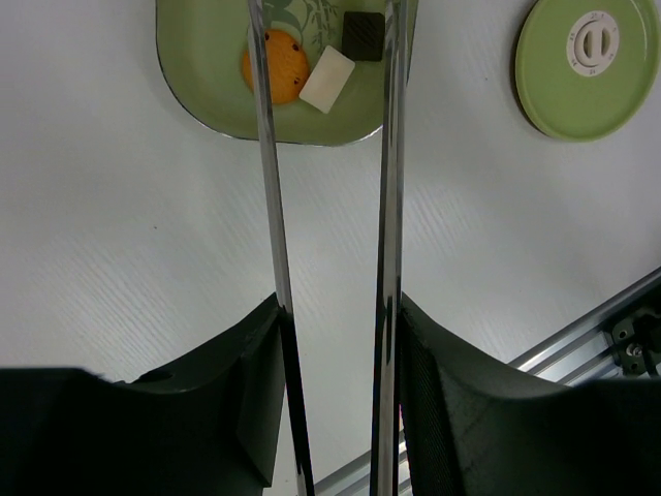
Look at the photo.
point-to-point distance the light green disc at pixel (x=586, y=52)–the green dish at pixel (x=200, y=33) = 11 in.
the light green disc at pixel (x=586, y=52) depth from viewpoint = 11 in.
